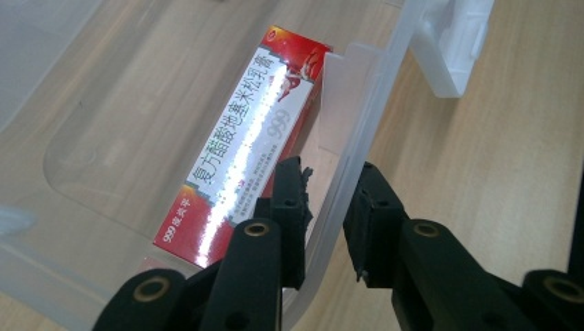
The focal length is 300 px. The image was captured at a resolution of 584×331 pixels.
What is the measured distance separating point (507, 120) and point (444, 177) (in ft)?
0.196

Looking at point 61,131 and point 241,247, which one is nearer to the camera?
point 241,247

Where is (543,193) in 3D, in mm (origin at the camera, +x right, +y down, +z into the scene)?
(153, 17, 180)

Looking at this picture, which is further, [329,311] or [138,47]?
[138,47]

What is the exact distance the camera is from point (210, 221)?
0.549 ft

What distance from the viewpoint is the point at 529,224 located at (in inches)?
6.92

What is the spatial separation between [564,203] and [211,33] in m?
0.255

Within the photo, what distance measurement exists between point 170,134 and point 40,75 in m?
0.118

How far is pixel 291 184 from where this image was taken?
0.292ft

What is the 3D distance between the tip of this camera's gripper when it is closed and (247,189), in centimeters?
6.6

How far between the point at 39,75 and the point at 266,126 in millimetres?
184

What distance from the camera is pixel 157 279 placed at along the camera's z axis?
6.1 cm

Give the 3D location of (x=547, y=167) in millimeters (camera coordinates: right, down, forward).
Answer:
(159, 1, 185)

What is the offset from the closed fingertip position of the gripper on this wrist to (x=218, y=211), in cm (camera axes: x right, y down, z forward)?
(-5.1, 1.8, 5.4)

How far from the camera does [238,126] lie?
178mm

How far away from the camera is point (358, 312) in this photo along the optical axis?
0.166 metres

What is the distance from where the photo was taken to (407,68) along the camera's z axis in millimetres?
205

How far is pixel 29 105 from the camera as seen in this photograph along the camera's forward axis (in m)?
0.215

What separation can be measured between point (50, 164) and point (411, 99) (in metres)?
0.250

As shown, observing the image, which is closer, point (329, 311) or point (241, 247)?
point (241, 247)

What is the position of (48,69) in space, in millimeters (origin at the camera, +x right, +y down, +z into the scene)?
(-182, -72, 222)

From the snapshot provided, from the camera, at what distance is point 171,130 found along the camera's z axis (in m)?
0.200

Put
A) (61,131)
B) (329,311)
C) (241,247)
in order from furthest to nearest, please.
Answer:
(61,131)
(329,311)
(241,247)

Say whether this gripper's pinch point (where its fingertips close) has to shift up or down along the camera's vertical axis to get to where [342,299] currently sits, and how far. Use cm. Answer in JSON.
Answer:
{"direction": "down", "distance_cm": 6.8}

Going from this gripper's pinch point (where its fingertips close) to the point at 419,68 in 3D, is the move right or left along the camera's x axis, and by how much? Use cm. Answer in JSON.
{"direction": "right", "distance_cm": 7.8}

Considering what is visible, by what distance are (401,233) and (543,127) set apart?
18.4cm

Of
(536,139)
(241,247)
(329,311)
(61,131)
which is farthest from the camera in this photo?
(61,131)
